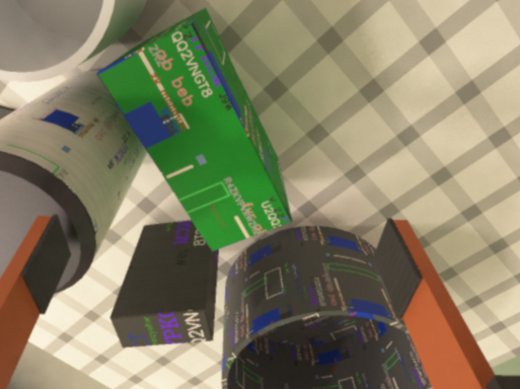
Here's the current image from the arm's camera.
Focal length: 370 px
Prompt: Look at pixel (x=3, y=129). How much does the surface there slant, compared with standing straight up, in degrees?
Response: 0 deg.

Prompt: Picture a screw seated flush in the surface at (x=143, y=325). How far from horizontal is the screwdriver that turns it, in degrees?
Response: 90 deg.

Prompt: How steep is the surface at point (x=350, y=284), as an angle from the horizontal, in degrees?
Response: 90 deg.

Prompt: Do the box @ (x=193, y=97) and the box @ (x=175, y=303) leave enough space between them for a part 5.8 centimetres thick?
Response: No.

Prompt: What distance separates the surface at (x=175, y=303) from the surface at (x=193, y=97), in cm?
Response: 11.6 centimetres.

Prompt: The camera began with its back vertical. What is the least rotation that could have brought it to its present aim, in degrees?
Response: 58 deg.

